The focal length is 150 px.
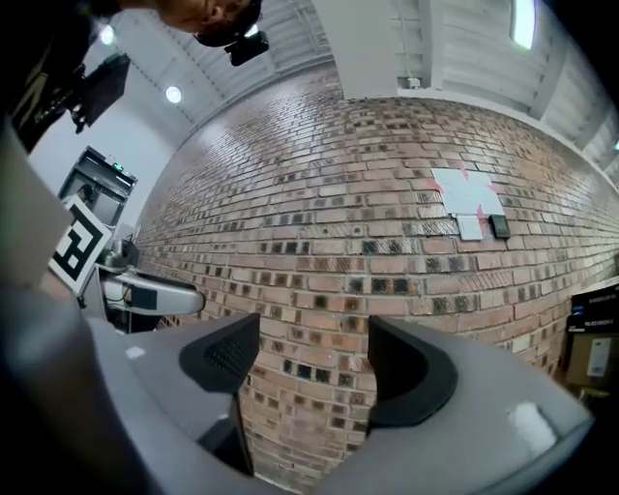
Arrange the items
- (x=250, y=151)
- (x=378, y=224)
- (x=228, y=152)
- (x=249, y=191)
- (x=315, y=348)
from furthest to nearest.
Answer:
(x=228, y=152) → (x=250, y=151) → (x=249, y=191) → (x=378, y=224) → (x=315, y=348)

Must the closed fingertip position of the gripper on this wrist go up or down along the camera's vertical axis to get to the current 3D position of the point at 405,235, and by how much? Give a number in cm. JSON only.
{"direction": "up", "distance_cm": 8.6}

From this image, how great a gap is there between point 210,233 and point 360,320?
2.911 feet

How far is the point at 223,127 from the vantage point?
1633 mm

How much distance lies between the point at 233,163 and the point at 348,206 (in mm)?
994

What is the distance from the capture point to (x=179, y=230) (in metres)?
0.974

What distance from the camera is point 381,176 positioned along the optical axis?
519mm

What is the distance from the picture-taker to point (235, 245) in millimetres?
660

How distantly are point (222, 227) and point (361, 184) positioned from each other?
734mm

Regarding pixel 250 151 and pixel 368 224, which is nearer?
pixel 368 224

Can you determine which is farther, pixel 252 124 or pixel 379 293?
pixel 252 124

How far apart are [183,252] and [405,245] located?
1276mm

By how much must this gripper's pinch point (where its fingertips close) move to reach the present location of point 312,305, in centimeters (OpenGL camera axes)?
(1.2, -14.3, -34.6)

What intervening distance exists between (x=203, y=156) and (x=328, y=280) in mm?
2104

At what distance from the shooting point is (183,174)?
1.545 m

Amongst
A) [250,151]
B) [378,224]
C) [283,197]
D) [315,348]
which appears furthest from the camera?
[250,151]

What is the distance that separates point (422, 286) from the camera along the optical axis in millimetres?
362

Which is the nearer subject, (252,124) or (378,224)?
(378,224)

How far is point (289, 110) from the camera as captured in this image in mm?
1020

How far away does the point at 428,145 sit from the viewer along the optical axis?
1.600 ft

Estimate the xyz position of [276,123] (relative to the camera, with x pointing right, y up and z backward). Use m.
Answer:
(-0.294, 1.020, -0.993)

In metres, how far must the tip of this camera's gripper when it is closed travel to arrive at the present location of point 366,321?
0.368

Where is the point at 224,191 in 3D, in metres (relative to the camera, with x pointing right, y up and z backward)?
(-0.579, 0.359, -0.864)

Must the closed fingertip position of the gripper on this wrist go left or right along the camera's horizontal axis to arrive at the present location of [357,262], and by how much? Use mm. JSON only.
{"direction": "right", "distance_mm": 153}

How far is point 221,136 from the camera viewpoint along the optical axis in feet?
4.771

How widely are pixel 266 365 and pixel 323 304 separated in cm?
32.1

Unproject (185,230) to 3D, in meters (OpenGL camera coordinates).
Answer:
(-0.978, 0.116, -0.925)
